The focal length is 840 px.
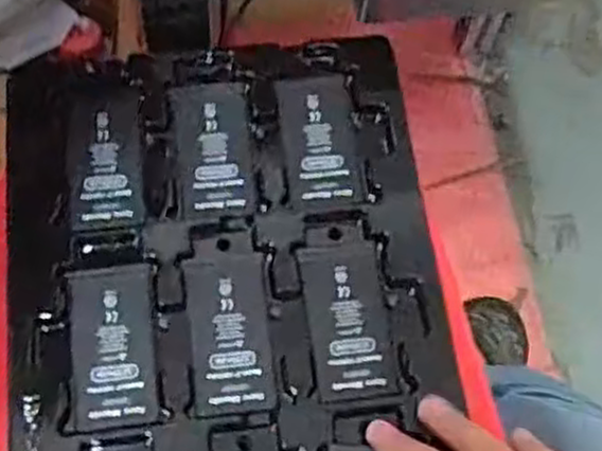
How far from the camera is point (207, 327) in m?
0.44

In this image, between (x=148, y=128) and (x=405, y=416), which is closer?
(x=405, y=416)

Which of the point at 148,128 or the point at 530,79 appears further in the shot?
the point at 530,79

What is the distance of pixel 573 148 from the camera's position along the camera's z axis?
45.06 inches

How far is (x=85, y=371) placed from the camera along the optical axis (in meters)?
0.42

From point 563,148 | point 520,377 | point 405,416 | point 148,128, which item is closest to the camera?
point 405,416

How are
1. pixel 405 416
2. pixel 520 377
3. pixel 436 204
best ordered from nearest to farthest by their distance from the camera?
pixel 405 416, pixel 520 377, pixel 436 204

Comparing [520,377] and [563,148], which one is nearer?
[520,377]

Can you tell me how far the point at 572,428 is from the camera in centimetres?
58.5

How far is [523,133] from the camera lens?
115.4cm

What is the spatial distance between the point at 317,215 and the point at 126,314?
0.382 ft

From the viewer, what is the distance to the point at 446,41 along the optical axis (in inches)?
42.29

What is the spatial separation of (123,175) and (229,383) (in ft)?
0.43

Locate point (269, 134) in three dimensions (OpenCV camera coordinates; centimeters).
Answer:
(-1.8, -5.2, 48.0)

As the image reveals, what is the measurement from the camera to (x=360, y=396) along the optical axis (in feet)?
1.41

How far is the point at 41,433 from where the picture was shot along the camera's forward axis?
407 millimetres

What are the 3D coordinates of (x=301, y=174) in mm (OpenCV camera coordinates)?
(0, -29, 474)

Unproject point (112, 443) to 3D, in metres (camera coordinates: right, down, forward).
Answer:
(-0.092, 0.107, 0.412)

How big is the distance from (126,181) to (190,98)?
0.204 feet

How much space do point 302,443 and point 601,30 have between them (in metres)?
0.97

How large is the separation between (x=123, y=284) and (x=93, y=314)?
0.073 feet

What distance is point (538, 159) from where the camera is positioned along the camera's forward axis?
3.757ft

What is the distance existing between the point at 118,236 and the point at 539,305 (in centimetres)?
70.2
